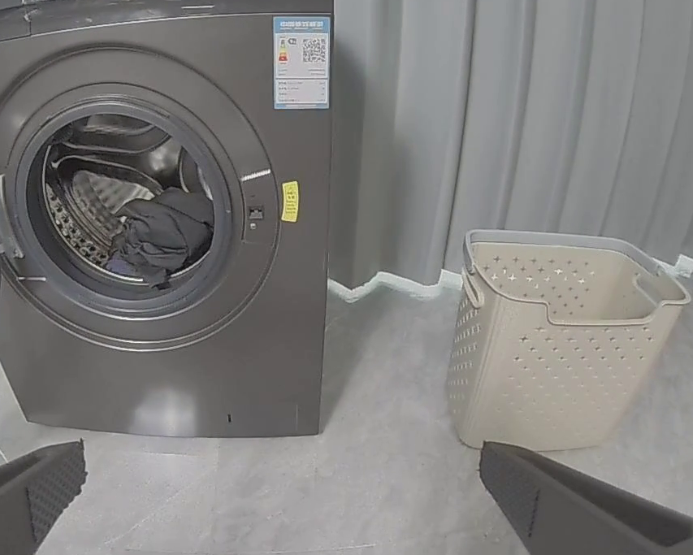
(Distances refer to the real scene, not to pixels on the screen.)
Find the distance between the point at (x=526, y=335) and the point at (x=278, y=531). Roughly is fine. Say it as you would aloud. -> Fifty centimetres.
Which of the point at (x=2, y=41) and the point at (x=198, y=192) is the camera farther from? -> The point at (x=198, y=192).
Guess how far the point at (x=278, y=531) is from the lens. Roughly is fine. Say it as you would aloud. -> Sixty-three centimetres.
Compare the depth of the point at (x=282, y=225) and the point at (x=526, y=335); which is closer to the camera? -> The point at (x=282, y=225).
